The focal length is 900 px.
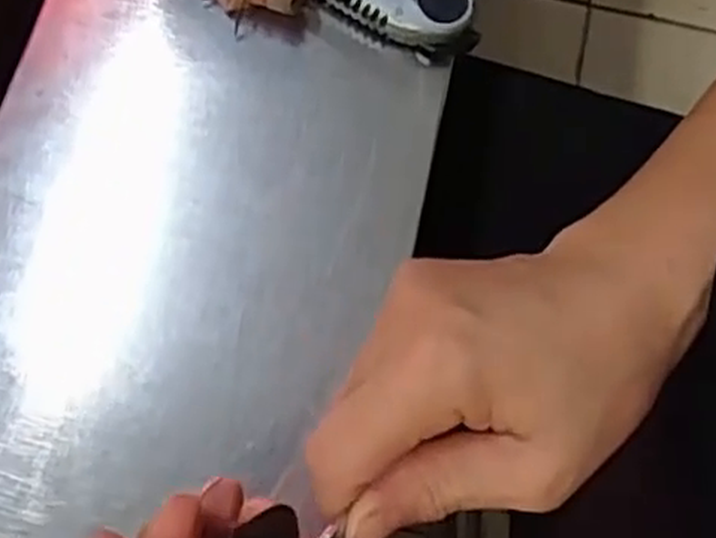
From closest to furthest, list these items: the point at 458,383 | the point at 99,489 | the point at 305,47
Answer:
1. the point at 458,383
2. the point at 99,489
3. the point at 305,47

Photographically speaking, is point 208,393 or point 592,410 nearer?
point 592,410

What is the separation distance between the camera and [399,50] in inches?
16.92

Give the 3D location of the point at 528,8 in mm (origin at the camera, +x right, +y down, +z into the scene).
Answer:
(262, -399, 1352)

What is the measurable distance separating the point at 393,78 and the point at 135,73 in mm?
124

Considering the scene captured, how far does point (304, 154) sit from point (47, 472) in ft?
0.558

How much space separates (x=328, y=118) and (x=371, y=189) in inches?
1.56

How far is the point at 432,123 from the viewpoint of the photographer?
0.428 meters

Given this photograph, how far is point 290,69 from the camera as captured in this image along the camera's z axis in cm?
42.1

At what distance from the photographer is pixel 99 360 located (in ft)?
1.222

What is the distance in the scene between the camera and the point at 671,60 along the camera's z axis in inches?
55.73

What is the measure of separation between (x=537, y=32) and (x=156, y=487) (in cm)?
115.4

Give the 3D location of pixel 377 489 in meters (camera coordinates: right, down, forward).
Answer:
(0.006, 0.063, 0.274)

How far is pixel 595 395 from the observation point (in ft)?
0.887

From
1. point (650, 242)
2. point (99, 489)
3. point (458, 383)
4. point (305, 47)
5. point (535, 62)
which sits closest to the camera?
point (458, 383)

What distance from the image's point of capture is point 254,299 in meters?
0.385

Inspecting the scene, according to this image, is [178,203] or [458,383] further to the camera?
[178,203]

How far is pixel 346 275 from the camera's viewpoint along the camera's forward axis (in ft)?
1.289

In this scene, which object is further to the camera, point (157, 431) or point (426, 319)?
point (157, 431)

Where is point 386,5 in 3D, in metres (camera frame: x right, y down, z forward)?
(0.013, -0.122, 0.408)

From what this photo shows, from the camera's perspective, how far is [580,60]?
1406mm

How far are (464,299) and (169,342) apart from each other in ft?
0.500

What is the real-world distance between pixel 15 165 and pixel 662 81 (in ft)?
4.076
